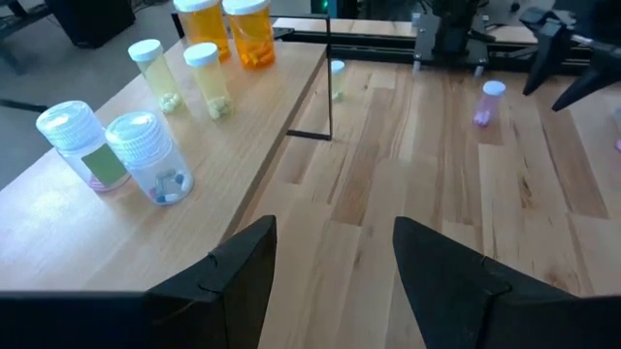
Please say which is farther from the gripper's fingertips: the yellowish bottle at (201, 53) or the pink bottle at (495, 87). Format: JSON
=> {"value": "pink bottle"}
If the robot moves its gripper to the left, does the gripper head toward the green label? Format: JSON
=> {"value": true}
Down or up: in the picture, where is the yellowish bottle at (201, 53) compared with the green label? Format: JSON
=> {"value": "up"}
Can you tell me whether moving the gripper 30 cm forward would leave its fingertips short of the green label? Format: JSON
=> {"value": false}
